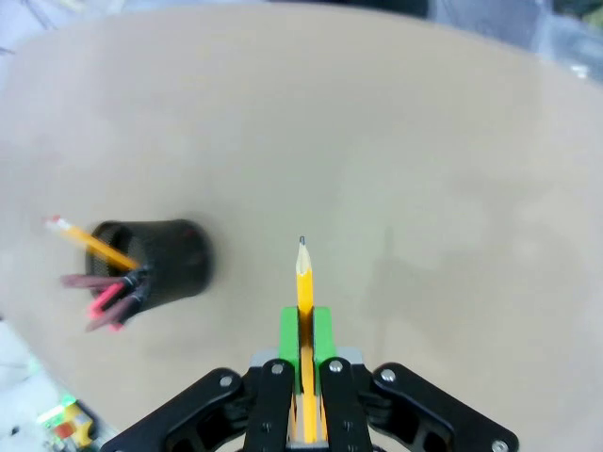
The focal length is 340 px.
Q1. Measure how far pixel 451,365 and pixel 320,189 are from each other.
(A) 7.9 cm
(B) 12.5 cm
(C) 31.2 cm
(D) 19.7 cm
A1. D

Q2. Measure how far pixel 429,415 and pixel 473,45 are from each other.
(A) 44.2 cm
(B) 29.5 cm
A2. B

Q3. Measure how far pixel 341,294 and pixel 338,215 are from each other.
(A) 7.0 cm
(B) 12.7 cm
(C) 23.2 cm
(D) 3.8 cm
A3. A

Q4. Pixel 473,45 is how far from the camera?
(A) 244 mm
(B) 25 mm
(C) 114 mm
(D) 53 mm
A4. A

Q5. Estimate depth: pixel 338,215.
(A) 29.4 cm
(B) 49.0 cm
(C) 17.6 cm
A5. A

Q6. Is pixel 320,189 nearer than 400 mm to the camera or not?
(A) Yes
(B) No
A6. A

